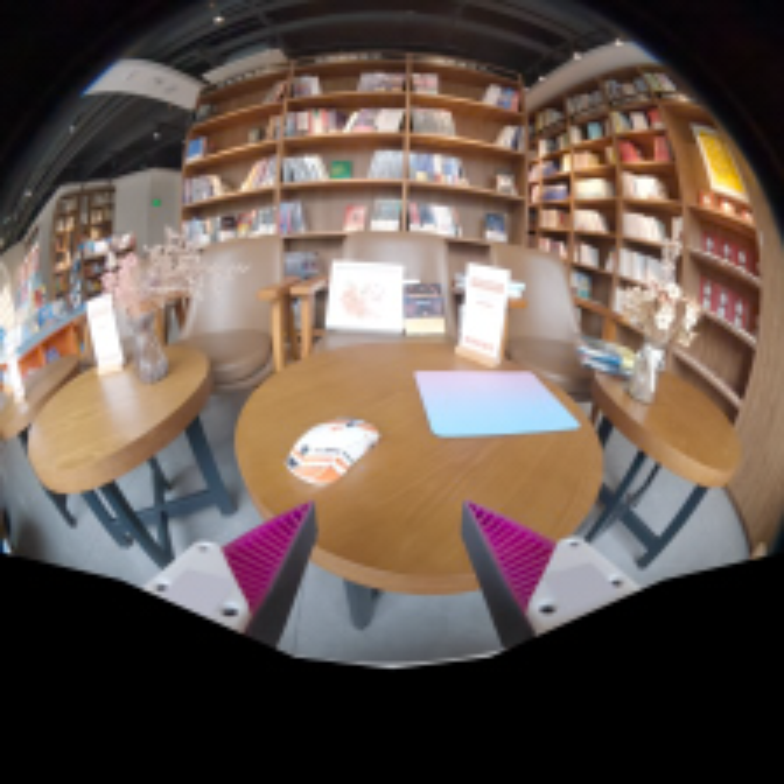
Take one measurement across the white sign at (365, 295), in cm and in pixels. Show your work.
Actual size ≈ 26.7 cm
Edge pixels: (330, 295), (400, 295)
Apparent size = 400 − 330 = 70 px
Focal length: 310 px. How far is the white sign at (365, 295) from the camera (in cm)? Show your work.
Distance = focal length × actual size / apparent size = 310 × 26.7 / 70 = 118.2 cm
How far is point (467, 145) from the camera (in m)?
1.527
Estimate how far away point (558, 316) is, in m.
1.238
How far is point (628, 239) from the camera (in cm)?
171.4
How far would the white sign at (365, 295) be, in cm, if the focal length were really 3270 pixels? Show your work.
Distance = focal length × actual size / apparent size = 3270 × 26.7 / 70 = 1247.3 cm
